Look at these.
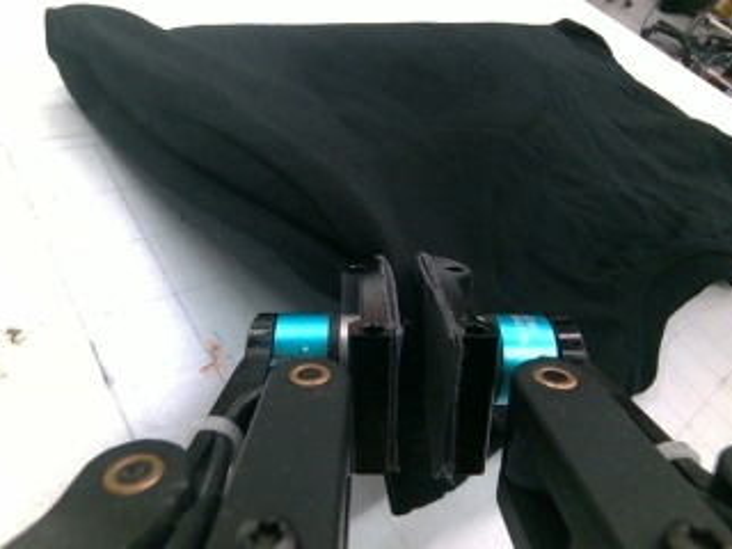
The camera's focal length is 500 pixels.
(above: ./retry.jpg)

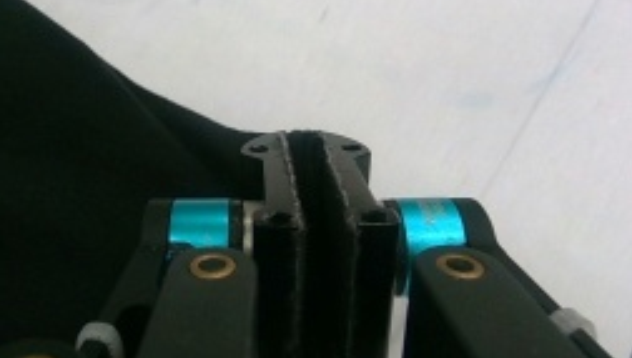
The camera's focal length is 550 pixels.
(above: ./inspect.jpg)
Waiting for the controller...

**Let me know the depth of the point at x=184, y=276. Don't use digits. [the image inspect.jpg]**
Seven centimetres

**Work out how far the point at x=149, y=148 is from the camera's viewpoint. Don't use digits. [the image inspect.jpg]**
Sixteen centimetres

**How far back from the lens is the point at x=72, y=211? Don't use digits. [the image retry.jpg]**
Fifteen centimetres

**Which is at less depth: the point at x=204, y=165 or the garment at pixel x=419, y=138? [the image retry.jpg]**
The point at x=204, y=165

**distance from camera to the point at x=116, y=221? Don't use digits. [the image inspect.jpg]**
Sixteen centimetres

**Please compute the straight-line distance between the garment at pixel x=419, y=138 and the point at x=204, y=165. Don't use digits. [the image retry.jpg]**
Eleven centimetres

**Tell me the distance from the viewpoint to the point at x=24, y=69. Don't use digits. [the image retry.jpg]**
Nineteen centimetres

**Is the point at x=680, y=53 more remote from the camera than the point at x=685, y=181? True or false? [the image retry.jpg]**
True

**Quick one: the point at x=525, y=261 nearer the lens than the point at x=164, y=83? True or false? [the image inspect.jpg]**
True

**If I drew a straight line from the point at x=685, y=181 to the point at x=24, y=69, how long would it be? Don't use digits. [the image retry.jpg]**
Thirty-four centimetres

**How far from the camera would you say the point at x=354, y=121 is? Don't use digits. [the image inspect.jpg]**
Seventeen centimetres

